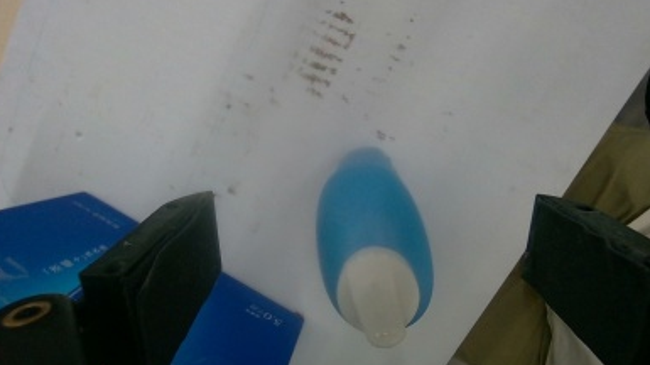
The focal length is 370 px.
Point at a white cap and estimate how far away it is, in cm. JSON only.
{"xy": [377, 288], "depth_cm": 13.9}
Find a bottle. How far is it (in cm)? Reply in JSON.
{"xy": [372, 242], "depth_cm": 15.9}
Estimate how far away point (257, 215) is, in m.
0.340
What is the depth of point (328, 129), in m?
0.323
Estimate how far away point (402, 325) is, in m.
0.137
